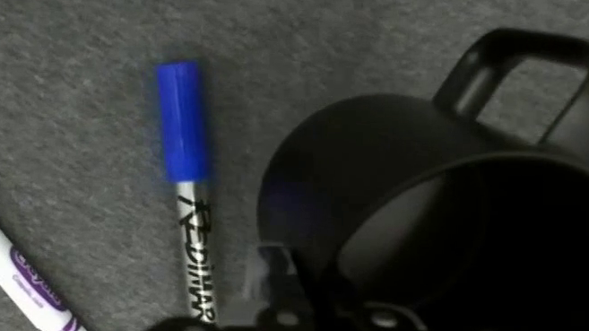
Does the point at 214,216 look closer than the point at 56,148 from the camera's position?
No

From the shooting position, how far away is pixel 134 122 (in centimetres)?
25.9

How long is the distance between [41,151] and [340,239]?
155mm

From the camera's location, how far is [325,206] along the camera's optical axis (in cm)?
15.9

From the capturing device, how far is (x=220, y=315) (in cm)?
28.6

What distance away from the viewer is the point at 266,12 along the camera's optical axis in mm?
262

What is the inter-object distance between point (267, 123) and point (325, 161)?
0.101 metres

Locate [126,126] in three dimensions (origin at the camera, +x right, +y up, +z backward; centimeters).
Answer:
(-6.7, 1.6, -25.9)

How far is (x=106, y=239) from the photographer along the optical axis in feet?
0.876

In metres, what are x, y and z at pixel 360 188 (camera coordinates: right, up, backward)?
(0.015, -0.005, -0.152)

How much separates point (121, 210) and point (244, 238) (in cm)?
5.4

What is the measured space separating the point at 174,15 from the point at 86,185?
0.249 ft

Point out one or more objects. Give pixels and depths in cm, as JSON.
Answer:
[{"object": "blue-capped Redimark marker", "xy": [188, 173], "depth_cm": 25.4}, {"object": "black mug", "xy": [471, 210], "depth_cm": 22.9}]

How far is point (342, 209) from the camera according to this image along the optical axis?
152 millimetres

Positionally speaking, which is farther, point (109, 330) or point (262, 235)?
point (109, 330)

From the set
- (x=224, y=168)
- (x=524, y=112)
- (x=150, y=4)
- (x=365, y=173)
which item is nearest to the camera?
(x=365, y=173)

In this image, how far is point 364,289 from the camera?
0.230 meters

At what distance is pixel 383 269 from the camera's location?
231 mm
